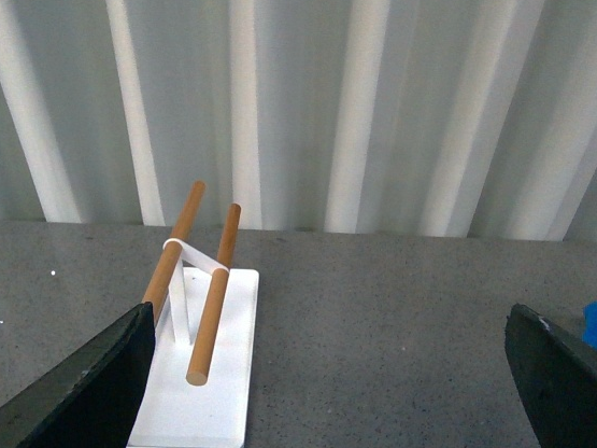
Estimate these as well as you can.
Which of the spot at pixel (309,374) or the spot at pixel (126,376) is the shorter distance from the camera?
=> spot at pixel (126,376)
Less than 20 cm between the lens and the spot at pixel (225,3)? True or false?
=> False
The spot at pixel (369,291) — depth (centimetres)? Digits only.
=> 56.3
